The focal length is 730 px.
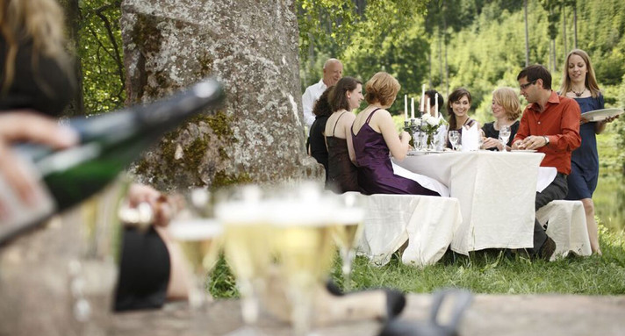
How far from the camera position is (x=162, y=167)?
15.6 ft

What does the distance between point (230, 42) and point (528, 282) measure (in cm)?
261

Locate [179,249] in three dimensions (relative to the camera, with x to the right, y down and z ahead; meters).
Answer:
(-0.17, 0.11, 0.95)

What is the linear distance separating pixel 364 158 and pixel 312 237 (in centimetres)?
534

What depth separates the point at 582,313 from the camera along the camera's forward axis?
1010mm

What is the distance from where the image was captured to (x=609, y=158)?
36312mm

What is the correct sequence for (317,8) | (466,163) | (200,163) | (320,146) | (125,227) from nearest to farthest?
1. (125,227)
2. (200,163)
3. (466,163)
4. (320,146)
5. (317,8)

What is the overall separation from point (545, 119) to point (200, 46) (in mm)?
3285

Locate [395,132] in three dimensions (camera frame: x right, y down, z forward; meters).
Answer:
(0.69, -0.29, 6.05)

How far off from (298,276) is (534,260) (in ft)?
18.3

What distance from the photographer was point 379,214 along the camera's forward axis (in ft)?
19.8

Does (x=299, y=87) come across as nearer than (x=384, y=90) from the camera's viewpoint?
Yes

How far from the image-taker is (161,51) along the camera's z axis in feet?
15.8

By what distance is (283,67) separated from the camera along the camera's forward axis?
16.5ft

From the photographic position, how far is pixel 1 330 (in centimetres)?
74

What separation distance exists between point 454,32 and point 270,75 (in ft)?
195

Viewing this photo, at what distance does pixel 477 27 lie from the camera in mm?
62812

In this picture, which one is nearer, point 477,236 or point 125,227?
point 125,227

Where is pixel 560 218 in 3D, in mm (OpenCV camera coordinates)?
(2150, 441, 6328)

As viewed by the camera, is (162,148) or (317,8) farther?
(317,8)

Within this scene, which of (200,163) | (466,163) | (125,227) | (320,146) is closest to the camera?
(125,227)

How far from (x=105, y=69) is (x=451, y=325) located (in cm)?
1317

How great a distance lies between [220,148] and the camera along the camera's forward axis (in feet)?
15.6
